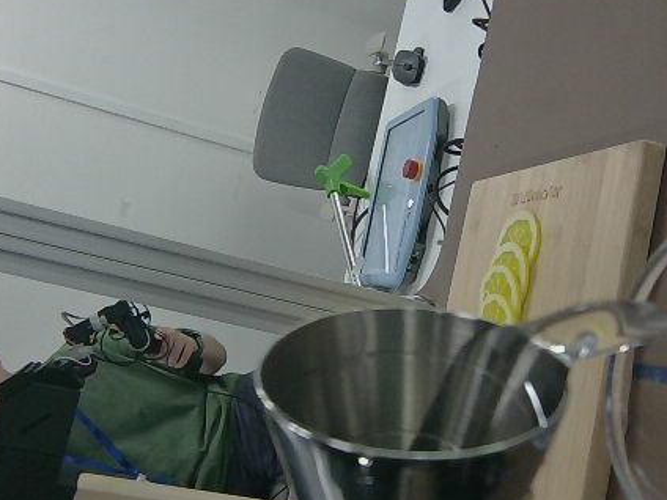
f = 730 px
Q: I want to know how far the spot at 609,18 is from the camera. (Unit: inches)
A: about 21.5 inches
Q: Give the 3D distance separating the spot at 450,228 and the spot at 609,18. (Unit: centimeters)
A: about 25.8 centimeters
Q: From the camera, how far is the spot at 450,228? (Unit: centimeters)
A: about 73.1 centimeters
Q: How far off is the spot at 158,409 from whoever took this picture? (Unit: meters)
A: about 1.675 meters
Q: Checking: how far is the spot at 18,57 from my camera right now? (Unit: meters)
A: about 2.452 meters
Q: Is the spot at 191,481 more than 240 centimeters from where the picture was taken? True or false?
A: false
